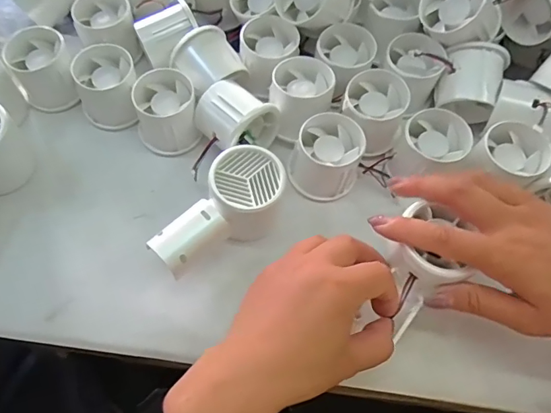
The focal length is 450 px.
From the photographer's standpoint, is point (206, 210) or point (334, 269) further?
point (206, 210)

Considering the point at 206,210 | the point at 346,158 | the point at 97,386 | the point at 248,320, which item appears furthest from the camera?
the point at 97,386

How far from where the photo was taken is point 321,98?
37.5cm

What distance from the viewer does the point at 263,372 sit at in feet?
0.793

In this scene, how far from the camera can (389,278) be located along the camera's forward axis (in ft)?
0.953

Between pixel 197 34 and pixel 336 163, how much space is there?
0.548 ft

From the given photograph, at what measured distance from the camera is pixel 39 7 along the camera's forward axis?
41.4 cm

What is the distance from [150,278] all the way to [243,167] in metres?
0.112

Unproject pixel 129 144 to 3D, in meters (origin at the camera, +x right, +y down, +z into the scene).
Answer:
(-0.129, -0.055, 0.392)

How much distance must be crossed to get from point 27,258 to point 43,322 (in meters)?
0.057

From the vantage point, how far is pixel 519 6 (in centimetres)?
39.7

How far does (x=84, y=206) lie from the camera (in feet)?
1.213

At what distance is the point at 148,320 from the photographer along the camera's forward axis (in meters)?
0.329

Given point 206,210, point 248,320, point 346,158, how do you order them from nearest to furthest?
point 248,320 < point 206,210 < point 346,158

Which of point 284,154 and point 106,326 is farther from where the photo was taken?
point 284,154

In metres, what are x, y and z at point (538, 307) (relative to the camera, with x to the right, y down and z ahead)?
(0.153, 0.059, 0.275)

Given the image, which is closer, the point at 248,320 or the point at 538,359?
the point at 248,320

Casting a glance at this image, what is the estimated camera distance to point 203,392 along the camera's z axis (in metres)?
0.237

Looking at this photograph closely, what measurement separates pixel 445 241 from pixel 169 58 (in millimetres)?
269

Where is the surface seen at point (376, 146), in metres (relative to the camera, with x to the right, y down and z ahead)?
(0.087, -0.052, 0.399)

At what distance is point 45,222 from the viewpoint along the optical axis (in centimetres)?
36.2

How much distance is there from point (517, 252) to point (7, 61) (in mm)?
411

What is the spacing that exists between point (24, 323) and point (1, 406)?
395 mm
